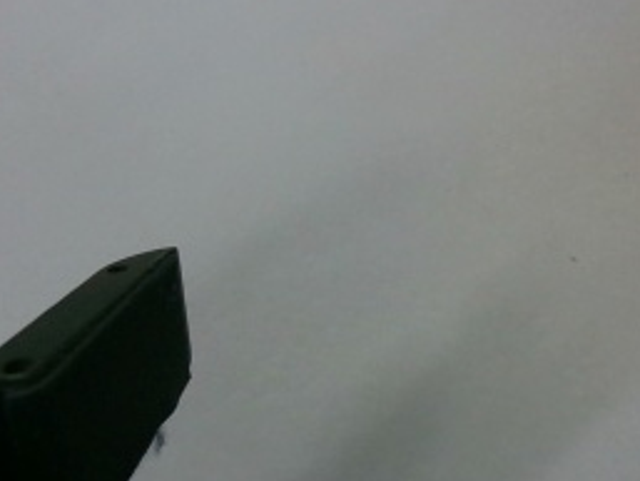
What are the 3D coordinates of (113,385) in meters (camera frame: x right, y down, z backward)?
(-0.026, 0.018, -0.073)

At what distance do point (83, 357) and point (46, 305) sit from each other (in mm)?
137

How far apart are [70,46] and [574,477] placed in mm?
269

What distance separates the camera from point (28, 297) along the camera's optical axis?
194mm

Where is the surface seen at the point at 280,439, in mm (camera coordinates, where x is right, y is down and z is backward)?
(-11, 56, -156)

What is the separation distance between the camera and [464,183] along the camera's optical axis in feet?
0.628

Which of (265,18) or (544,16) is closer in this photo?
(544,16)

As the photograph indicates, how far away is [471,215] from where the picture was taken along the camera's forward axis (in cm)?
18.4

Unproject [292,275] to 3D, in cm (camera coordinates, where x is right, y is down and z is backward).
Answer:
(-0.9, 1.2, -18.3)

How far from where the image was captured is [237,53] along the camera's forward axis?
9.64 inches

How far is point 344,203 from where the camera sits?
19.5cm

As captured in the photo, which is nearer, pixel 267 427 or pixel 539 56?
pixel 267 427

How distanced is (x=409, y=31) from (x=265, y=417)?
0.173m

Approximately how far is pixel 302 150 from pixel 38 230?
9.9cm

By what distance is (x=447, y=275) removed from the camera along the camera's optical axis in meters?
0.174

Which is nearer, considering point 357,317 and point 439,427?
point 439,427

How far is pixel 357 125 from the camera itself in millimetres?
213

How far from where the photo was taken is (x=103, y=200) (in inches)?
8.32

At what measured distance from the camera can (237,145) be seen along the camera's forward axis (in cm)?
21.6

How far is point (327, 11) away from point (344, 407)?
18.2cm

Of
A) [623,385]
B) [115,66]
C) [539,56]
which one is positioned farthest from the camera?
[115,66]

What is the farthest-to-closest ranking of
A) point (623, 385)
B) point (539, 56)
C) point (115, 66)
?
point (115, 66) > point (539, 56) > point (623, 385)

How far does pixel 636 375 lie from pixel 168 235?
0.159 meters
